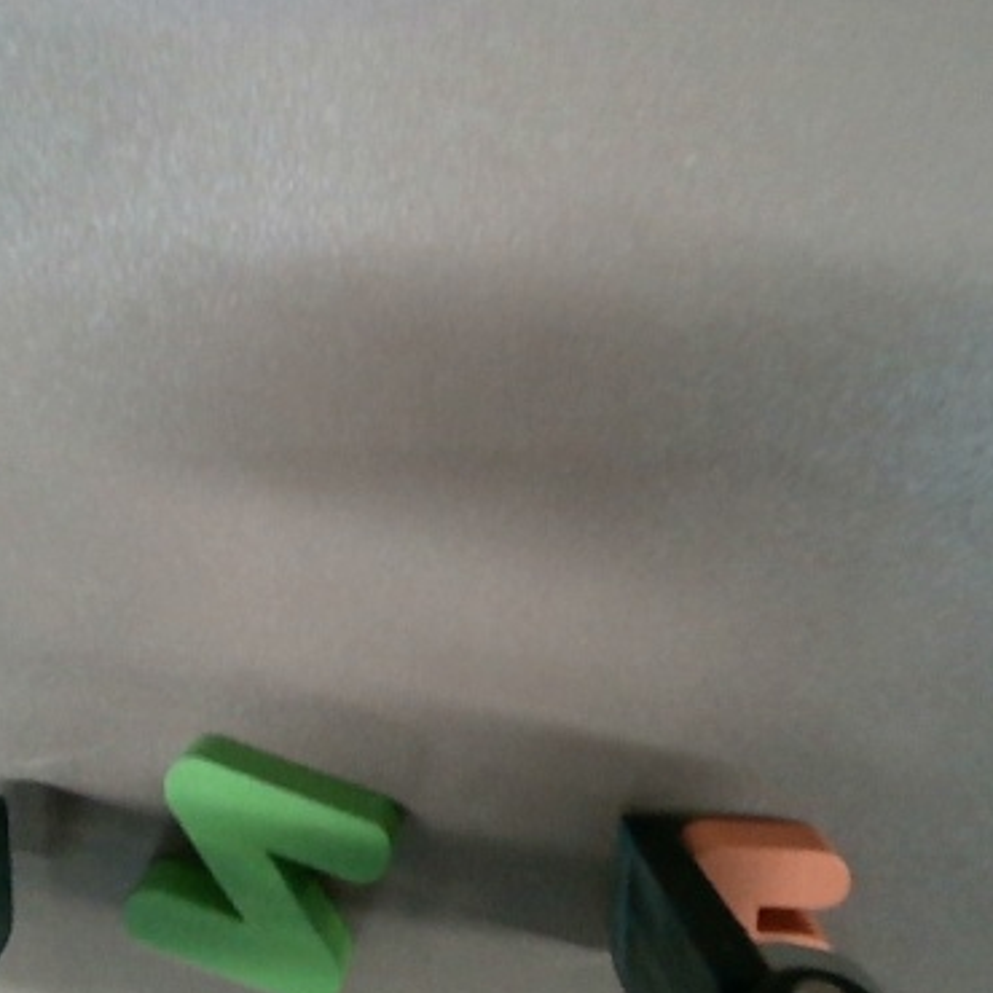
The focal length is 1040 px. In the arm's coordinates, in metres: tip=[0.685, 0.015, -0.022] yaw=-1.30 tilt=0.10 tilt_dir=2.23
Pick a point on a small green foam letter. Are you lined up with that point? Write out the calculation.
Small green foam letter: at (245, 908)
Going straight down, the gripper lands at: (316, 855)
Offset right in the image ≈ -0.006 m
Offset up in the image ≈ 0.006 m (measured parallel to the ground, though from here the point appears below the landing spot)
Image right, in the arm's axes = (cos(yaw), sin(yaw)) = (cos(-1.30), sin(-1.30)) = (0.267, -0.964)
Image up, in the arm's axes = (-sin(yaw), cos(yaw)) = (0.964, 0.267)
Move = offset right * image right + offset up * image up = -0.006 * (0.267, -0.964) + 0.006 * (0.964, 0.267) = (0.004, 0.007) m
Goal = tip + move = (0.685, 0.015) + (0.004, 0.007) = (0.689, 0.022) m
Length of the move = sqrt(0.004^2 + 0.007^2) = 0.008 m
Lined up (within 0.02 m)? 0.008 < 0.02, so yes
